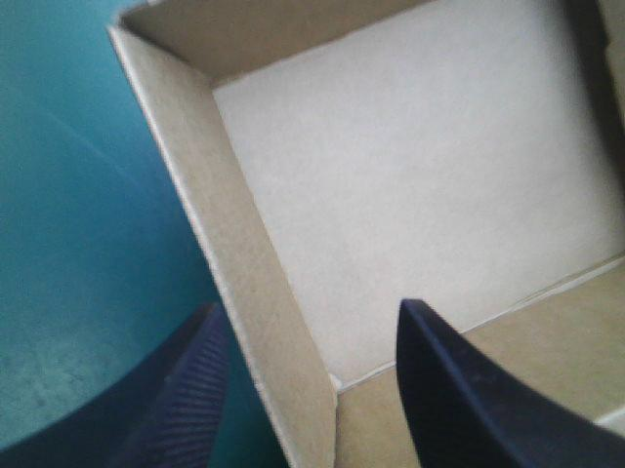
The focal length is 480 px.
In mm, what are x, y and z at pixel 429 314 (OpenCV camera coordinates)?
(27, 23, 107)

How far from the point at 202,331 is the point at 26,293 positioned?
0.627 feet

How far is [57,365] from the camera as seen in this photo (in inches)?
9.83

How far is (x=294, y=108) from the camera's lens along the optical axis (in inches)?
10.01

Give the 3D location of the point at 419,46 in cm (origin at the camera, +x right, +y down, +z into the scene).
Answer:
(6.0, -8.9, 26.2)

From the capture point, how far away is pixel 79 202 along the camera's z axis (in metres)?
0.247

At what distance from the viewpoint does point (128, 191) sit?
24.9 centimetres

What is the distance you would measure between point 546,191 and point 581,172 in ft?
0.078

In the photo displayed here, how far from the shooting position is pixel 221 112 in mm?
249

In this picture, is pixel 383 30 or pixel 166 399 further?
pixel 383 30

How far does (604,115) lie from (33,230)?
1.032 feet

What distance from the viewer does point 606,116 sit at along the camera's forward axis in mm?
278

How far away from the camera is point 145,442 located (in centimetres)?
6.5

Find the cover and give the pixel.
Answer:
(220,205)

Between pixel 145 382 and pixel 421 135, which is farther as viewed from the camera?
pixel 421 135

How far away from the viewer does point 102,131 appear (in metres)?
0.246

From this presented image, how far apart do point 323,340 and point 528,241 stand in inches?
5.04
